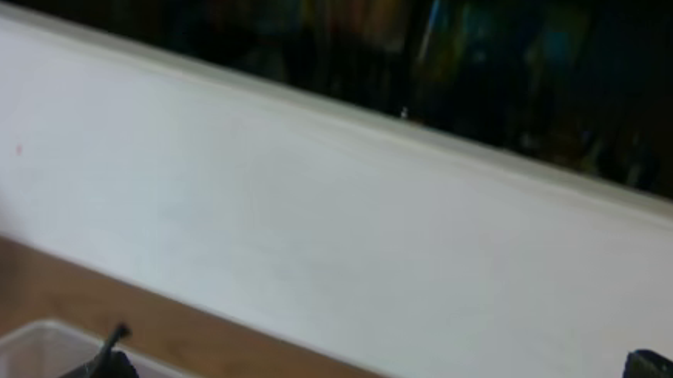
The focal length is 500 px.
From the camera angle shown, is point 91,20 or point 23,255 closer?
point 91,20

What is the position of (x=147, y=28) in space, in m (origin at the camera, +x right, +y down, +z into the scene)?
(-0.283, -0.241, 0.786)

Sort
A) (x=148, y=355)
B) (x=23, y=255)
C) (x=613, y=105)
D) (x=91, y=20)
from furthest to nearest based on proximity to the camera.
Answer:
(x=23, y=255) → (x=91, y=20) → (x=148, y=355) → (x=613, y=105)

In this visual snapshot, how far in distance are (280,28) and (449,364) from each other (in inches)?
21.76

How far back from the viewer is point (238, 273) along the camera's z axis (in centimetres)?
79.5

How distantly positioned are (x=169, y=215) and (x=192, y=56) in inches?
9.67

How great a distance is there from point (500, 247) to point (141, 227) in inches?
21.97

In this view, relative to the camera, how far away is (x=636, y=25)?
60.2cm

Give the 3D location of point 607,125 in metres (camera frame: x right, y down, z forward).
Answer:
(0.359, -0.084, 0.640)

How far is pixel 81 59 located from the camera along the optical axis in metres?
0.777

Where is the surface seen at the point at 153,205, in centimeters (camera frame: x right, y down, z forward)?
(-28.4, 2.8, 80.6)

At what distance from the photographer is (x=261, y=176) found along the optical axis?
73.9cm

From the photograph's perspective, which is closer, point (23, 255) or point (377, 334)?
point (377, 334)

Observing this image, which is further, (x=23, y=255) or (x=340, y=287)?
(x=23, y=255)

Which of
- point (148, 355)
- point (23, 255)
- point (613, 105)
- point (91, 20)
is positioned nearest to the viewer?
point (613, 105)

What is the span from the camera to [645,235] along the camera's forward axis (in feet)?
2.003

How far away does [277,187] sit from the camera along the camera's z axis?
736 mm

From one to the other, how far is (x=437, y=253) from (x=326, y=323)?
21.2cm

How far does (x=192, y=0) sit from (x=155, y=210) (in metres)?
0.321

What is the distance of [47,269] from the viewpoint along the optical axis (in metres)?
0.855

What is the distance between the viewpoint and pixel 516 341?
69.6 cm

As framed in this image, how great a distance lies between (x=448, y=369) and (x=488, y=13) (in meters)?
0.512

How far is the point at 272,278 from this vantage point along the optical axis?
779 mm
